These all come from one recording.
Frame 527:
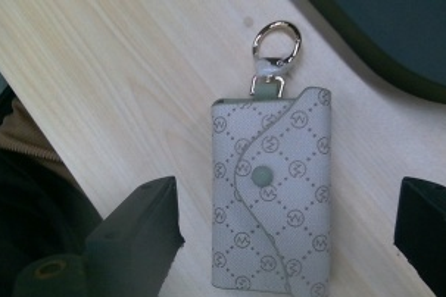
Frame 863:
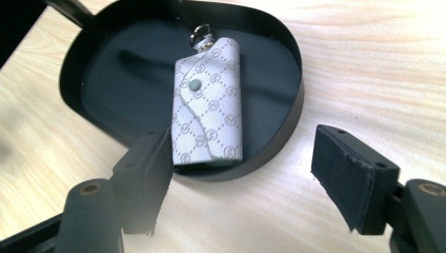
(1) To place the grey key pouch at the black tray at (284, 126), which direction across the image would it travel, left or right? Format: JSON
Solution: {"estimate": "right"}
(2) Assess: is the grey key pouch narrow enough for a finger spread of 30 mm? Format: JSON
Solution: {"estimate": false}
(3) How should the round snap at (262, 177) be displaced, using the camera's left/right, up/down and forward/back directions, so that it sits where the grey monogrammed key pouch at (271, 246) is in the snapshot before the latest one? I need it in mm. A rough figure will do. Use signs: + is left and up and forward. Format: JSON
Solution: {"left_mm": -5, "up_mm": -36, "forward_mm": 7}
